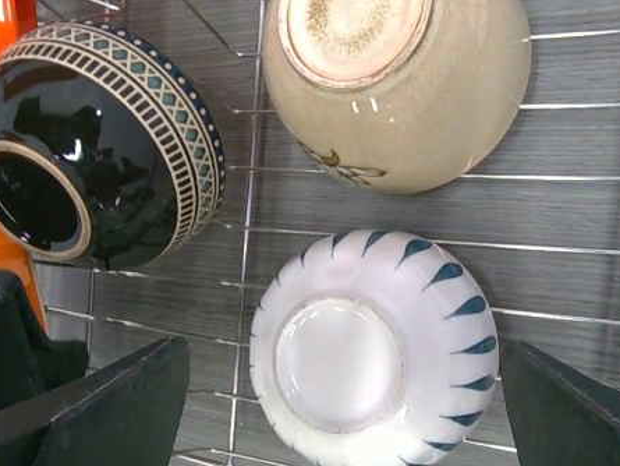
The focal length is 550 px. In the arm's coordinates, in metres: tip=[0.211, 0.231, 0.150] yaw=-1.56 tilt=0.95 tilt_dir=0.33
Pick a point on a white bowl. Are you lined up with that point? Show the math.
White bowl: at (375, 338)
Spot straight below the gripper: (408, 338)
Gap right in the image ≈ -0.012 m
Gap up in the image ≈ 0.000 m
Image right, in the arm's axes = (cos(yaw), sin(yaw)) = (cos(-1.56), sin(-1.56)) = (0.011, -1.000)
Image up, in the arm's axes = (-sin(yaw), cos(yaw)) = (1.000, 0.011)
Move = gap right · image right + gap up · image up = -0.012 · (0.011, -1.000) + 0.000 · (1.000, 0.011) = (0.000, 0.012) m
Target = tip + move = (0.211, 0.231) + (0.000, 0.012) = (0.211, 0.243) m
Distance to move = √(0.000² + 0.012²) = 0.012 m
Lined up (within 0.02 m)? 0.012 < 0.02, so yes
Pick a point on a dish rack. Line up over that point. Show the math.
Dish rack: at (559, 222)
Spot straight below the gripper: (408, 338)
Gap right in the image ≈ 0.050 m
Gap up in the image ≈ 0.050 m
Image right, in the arm's axes = (cos(yaw), sin(yaw)) = (cos(-1.56), sin(-1.56)) = (0.011, -1.000)
Image up, in the arm's axes = (-sin(yaw), cos(yaw)) = (1.000, 0.011)
Move = gap right · image right + gap up · image up = 0.050 · (0.011, -1.000) + 0.050 · (1.000, 0.011) = (0.051, -0.049) m
Target = tip + move = (0.211, 0.231) + (0.051, -0.049) = (0.262, 0.182) m
Distance to move = √(0.051² + (-0.049)²) = 0.071 m
Already lined up (within 0.02 m)? 0.071 ≥ 0.02, so no
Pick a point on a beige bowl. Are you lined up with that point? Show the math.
Beige bowl: at (397, 55)
Spot straight below the gripper: (408, 338)
Gap right in the image ≈ 0.001 m
Gap up in the image ≈ 0.100 m
Image right, in the arm's axes = (cos(yaw), sin(yaw)) = (cos(-1.56), sin(-1.56)) = (0.011, -1.000)
Image up, in the arm's axes = (-sin(yaw), cos(yaw)) = (1.000, 0.011)
Move = gap right · image right + gap up · image up = 0.001 · (0.011, -1.000) + 0.100 · (1.000, 0.011) = (0.100, 0.000) m
Target = tip + move = (0.211, 0.231) + (0.100, 0.000) = (0.311, 0.231) m
Distance to move = √(0.100² + 0.000²) = 0.100 m
Lined up (within 0.02 m)? 0.100 ≥ 0.02, so no
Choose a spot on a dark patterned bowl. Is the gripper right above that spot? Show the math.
Dark patterned bowl: at (96, 169)
Spot straight below the gripper: (408, 338)
Gap right in the image ≈ -0.111 m
Gap up in the image ≈ 0.064 m
Image right, in the arm's axes = (cos(yaw), sin(yaw)) = (cos(-1.56), sin(-1.56)) = (0.011, -1.000)
Image up, in the arm's axes = (-sin(yaw), cos(yaw)) = (1.000, 0.011)
Move = gap right · image right + gap up · image up = -0.111 · (0.011, -1.000) + 0.064 · (1.000, 0.011) = (0.063, 0.112) m
Target = tip + move = (0.211, 0.231) + (0.063, 0.112) = (0.274, 0.343) m
Distance to move = √(0.063² + 0.112²) = 0.129 m
Lined up (within 0.02 m)? 0.129 ≥ 0.02, so no
